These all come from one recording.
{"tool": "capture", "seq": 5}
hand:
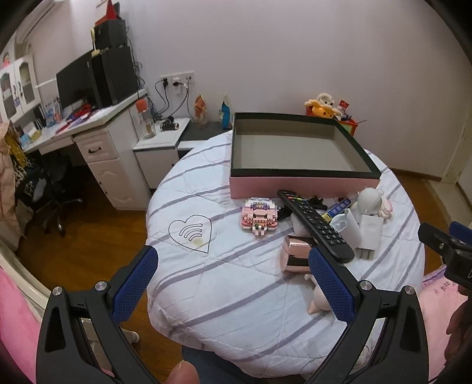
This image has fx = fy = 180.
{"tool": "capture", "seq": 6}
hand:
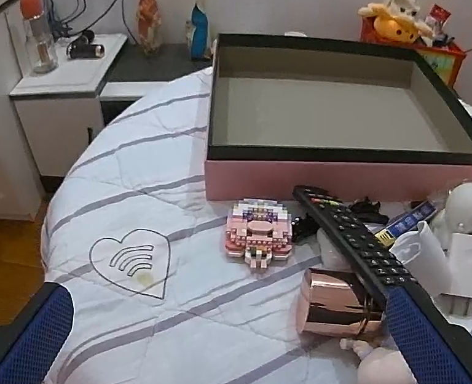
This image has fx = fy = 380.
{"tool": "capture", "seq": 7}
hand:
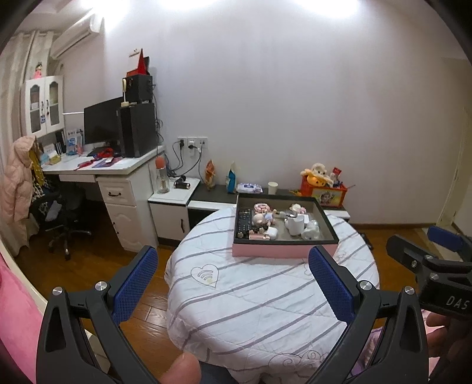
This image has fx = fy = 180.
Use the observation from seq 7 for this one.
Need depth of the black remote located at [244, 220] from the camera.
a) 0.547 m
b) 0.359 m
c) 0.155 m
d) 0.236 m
a)
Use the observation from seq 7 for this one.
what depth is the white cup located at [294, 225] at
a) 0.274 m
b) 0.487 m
b)
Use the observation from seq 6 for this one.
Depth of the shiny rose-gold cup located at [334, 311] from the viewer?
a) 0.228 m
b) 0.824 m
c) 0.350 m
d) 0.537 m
a)
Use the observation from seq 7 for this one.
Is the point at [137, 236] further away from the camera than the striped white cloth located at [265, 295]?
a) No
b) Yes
b)
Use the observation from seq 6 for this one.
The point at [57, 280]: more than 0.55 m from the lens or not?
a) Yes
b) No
b)
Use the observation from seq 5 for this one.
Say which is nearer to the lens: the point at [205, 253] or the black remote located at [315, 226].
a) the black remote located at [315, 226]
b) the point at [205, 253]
a)
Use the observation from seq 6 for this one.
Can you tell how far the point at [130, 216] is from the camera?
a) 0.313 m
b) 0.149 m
a)
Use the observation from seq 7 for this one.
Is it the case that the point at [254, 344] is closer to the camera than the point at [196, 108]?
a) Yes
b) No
a)
